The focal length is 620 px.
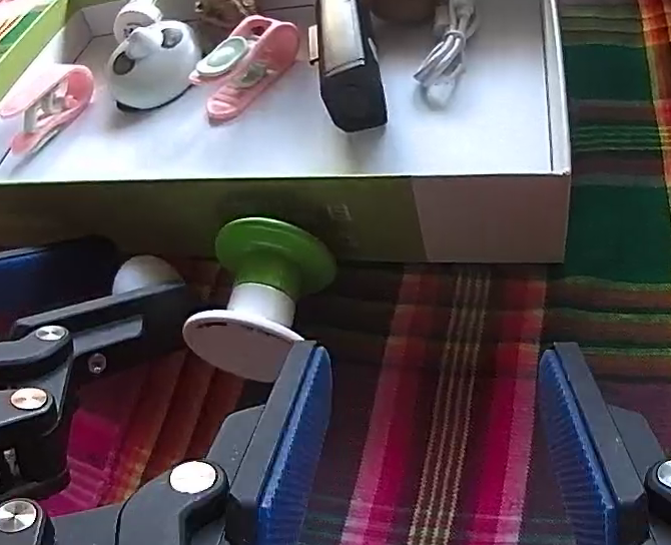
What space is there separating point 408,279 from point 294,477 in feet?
0.28

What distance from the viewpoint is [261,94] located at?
0.766 ft

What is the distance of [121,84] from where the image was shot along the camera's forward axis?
0.24m

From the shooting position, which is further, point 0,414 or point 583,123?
point 583,123

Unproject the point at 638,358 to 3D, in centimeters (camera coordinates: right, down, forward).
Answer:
(7.4, 2.3, 13.9)

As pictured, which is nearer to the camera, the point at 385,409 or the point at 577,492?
the point at 577,492

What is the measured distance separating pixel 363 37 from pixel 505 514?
153 mm

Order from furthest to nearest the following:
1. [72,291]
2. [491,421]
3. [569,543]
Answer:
1. [72,291]
2. [491,421]
3. [569,543]

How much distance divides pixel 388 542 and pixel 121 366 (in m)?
0.07

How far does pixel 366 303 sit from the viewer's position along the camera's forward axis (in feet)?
0.56

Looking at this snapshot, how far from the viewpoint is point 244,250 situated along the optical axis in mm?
157

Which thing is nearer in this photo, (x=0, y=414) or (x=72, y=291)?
(x=0, y=414)

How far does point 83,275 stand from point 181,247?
34 mm

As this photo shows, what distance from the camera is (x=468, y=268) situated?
16.7 centimetres

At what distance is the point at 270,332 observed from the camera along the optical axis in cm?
14.0

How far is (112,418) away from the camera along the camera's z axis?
16.8 centimetres

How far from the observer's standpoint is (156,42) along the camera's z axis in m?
0.24

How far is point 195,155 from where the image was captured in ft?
0.73

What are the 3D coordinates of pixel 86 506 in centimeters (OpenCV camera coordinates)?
(-7.0, 6.5, 15.3)

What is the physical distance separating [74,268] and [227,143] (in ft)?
0.24

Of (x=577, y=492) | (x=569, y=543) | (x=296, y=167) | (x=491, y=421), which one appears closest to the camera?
(x=577, y=492)

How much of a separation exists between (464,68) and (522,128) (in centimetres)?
4.0

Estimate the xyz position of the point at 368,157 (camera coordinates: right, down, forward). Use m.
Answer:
(0.010, -0.038, 0.200)
